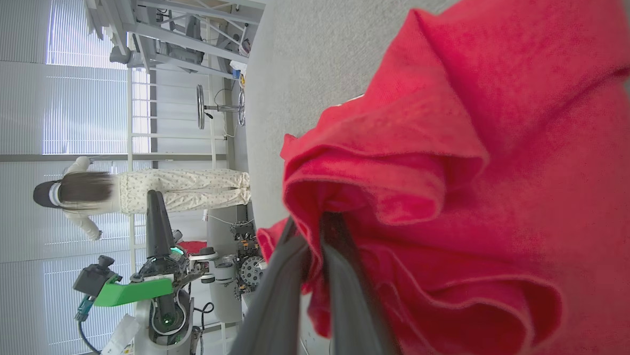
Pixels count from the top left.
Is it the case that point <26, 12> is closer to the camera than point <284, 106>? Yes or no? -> no
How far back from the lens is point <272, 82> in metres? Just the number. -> 0.42
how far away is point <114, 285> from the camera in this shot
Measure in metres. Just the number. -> 0.27
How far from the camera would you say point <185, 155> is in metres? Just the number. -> 2.97
